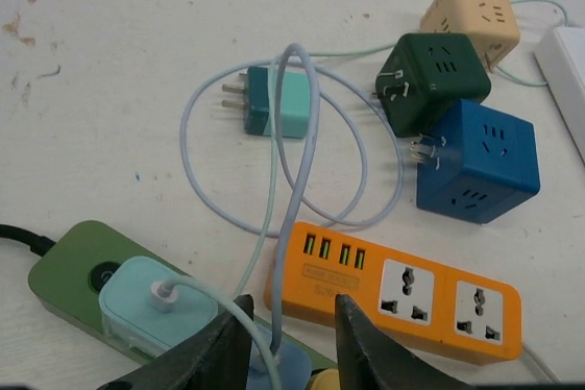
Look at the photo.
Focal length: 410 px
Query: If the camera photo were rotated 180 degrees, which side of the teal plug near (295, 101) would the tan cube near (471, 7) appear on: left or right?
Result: Left
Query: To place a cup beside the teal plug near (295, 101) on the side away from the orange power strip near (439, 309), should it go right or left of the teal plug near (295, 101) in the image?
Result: Left
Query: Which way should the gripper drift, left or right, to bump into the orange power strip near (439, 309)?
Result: Right
